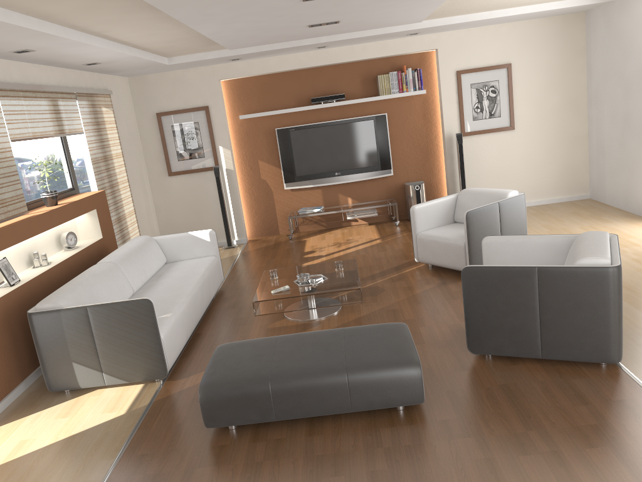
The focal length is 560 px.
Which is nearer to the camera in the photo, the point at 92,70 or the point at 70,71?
the point at 70,71

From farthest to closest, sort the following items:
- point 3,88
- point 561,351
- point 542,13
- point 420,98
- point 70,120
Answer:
point 420,98
point 542,13
point 70,120
point 3,88
point 561,351

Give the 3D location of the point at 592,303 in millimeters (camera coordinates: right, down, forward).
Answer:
(1598, 367, 3270)

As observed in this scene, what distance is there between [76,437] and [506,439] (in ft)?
8.33

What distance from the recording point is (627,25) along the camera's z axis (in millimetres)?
6387

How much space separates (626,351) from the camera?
354cm

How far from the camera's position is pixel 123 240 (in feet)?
22.0

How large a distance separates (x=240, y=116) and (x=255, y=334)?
4.05 meters

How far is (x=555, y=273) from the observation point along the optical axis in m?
3.32

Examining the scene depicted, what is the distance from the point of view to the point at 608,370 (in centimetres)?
335

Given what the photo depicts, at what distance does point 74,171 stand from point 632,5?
6539 millimetres

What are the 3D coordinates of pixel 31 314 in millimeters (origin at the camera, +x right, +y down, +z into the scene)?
(-2010, 506, 3853)

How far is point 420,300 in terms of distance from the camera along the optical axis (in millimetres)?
4901

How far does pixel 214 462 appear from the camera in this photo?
2990 millimetres

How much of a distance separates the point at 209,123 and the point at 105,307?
4410 millimetres

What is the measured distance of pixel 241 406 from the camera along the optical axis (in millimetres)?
3145

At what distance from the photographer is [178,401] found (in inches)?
146

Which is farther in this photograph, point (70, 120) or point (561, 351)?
point (70, 120)

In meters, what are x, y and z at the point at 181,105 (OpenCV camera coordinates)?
(-1.93, -1.87, 7.69)

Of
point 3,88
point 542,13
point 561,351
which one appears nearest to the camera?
point 561,351

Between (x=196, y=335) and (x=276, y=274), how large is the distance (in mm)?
892

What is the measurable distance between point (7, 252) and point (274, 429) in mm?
2927

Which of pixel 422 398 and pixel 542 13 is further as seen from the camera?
pixel 542 13
